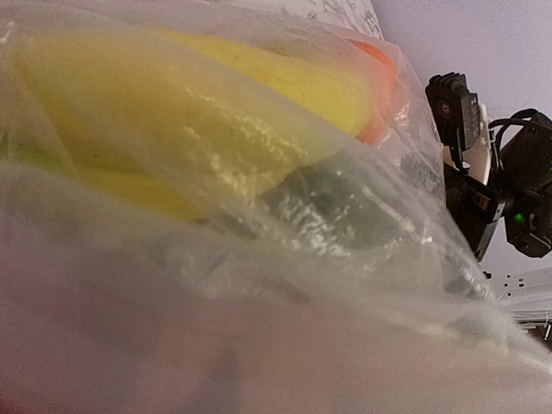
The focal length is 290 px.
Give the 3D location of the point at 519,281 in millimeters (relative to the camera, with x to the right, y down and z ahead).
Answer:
(409, 118, 374)

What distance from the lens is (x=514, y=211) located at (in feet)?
0.785

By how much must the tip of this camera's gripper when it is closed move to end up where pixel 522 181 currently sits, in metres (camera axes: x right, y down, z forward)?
(0.220, -0.082, 0.110)

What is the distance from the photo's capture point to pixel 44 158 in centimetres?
7.7

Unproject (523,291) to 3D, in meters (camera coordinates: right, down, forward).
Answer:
(0.405, 0.132, 0.359)

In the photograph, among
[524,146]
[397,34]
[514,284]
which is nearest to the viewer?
[524,146]

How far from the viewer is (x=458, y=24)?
0.440 meters

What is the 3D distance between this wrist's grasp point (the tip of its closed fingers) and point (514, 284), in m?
0.494

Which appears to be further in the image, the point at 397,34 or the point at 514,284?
the point at 397,34

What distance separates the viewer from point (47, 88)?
0.234ft

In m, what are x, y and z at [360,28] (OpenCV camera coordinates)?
(0.117, -0.276, 0.364)

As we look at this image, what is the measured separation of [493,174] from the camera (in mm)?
221

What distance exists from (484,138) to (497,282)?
1.225 ft

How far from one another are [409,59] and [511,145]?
1.376ft

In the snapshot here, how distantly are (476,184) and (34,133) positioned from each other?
26.5cm

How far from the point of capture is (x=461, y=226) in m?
0.203

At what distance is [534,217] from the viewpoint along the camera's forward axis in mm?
222

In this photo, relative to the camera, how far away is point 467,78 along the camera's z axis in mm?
479

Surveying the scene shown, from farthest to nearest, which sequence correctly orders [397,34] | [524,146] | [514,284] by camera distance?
[397,34] > [514,284] > [524,146]

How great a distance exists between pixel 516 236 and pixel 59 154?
1.202ft

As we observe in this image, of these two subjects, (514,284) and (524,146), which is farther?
(514,284)

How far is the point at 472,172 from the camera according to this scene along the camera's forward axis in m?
0.199

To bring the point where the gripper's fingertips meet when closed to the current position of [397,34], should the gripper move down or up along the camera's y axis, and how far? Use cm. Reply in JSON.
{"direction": "up", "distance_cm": 43.8}

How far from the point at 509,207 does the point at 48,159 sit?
0.347 meters

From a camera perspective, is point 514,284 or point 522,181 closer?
point 522,181

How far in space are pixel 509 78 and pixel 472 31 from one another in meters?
0.123
